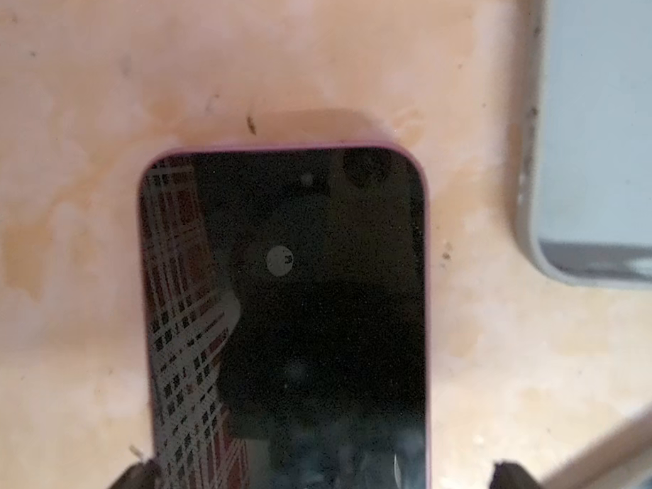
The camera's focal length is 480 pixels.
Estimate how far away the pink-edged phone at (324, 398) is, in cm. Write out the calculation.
Actual span: about 7.4 cm
Opposite edges: (151, 402), (426, 397)
Apparent span = sqrt((426 - 151)^2 + (402 - 397)^2) = 275 px
Distance = focal length * actual span / apparent span = 480 * 7.4 / 275 = 12.9 cm
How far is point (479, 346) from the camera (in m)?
0.125
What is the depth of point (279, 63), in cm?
12.2
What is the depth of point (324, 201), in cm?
12.2
